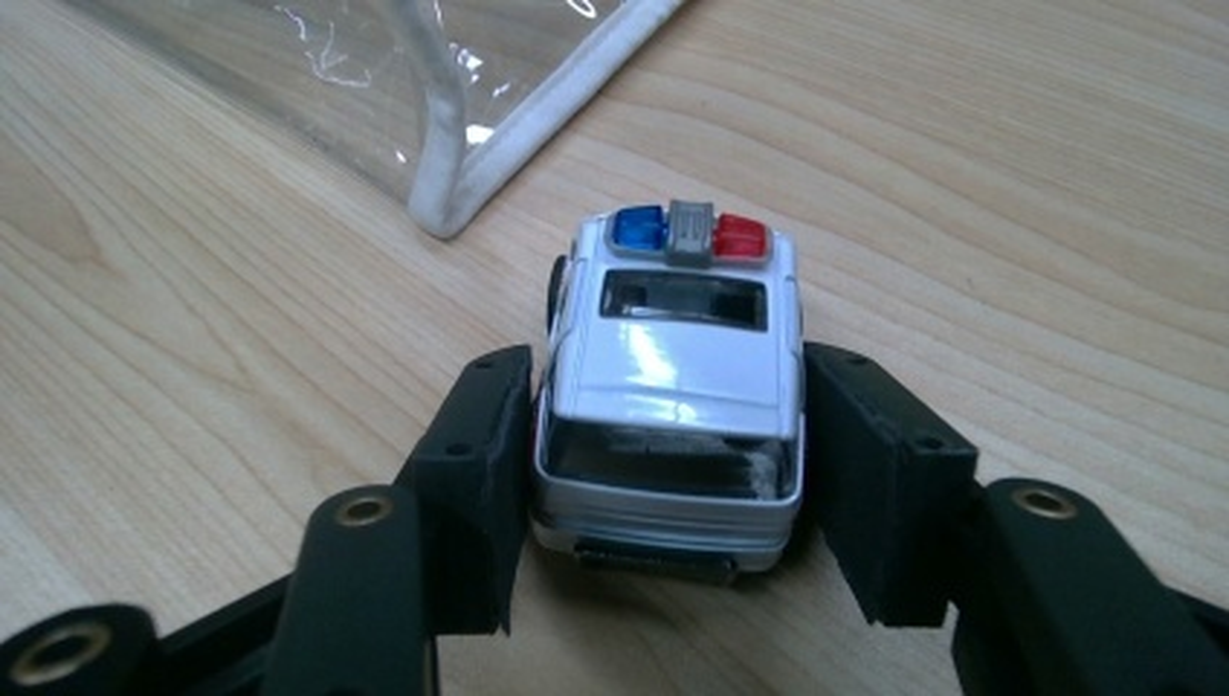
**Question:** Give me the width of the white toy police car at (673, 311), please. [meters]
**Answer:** 0.033 meters

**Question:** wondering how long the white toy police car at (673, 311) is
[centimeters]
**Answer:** 5.0 centimeters

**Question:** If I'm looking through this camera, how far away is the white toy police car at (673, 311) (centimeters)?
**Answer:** 8.7 centimeters

